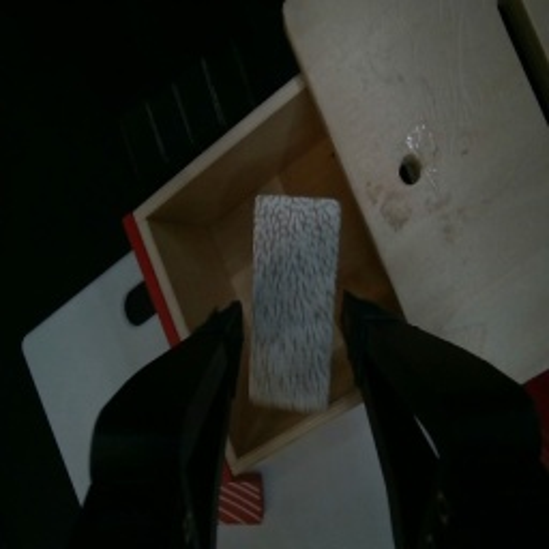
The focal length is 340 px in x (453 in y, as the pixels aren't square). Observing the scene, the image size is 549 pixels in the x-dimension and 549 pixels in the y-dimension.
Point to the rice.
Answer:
(297, 294)

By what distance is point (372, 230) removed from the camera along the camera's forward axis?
0.455 feet

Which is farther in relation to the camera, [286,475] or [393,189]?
[286,475]

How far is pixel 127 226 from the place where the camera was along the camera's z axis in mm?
174

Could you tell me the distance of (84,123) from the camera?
281 mm

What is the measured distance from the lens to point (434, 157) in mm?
133

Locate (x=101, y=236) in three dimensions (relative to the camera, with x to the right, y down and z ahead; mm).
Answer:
(-143, -24, 279)

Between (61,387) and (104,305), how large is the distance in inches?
2.70

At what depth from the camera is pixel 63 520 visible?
0.294 m

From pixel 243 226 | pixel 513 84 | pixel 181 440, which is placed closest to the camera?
pixel 181 440

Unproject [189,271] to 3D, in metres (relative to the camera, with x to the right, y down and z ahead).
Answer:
(-0.049, -0.002, 0.198)

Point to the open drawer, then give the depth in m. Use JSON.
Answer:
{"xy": [226, 258], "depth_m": 0.249}

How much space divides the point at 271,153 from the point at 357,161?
7.2cm

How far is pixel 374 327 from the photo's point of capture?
111 millimetres

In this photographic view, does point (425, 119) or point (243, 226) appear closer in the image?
point (425, 119)

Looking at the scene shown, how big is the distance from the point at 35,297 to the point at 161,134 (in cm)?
17.0

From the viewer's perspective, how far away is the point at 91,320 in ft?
0.923

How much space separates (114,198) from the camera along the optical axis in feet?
0.907

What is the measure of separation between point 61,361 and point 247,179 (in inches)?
8.24
